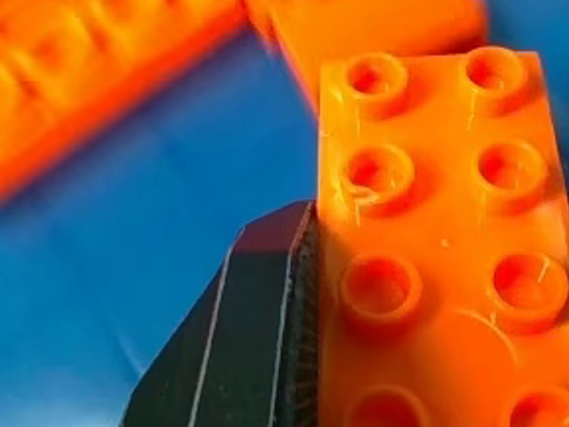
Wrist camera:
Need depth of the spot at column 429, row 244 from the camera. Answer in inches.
Roughly 3.8 in.

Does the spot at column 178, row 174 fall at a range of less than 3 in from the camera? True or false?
False.

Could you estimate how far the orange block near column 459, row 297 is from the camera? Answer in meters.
Roughly 0.091 m.

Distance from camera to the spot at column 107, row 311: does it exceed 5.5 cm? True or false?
True.

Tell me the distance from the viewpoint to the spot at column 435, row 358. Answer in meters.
Roughly 0.088 m.

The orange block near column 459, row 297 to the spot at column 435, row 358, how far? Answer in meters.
Roughly 0.008 m.

